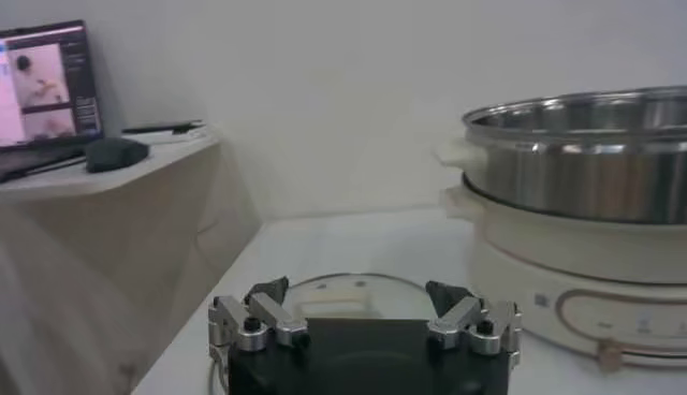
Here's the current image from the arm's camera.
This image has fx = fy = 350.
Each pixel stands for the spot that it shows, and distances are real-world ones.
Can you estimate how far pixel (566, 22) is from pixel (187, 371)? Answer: Roughly 773 mm in a straight line.
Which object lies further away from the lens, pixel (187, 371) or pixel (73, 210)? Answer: Pixel (73, 210) is the more distant one.
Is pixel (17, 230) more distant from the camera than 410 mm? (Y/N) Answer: Y
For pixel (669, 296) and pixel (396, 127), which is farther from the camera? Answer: Looks like pixel (396, 127).
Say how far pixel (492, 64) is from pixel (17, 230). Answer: The distance is about 1213 mm.
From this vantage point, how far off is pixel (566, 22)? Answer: That's 598 mm.
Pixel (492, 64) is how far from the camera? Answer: I'd estimate 639 mm.
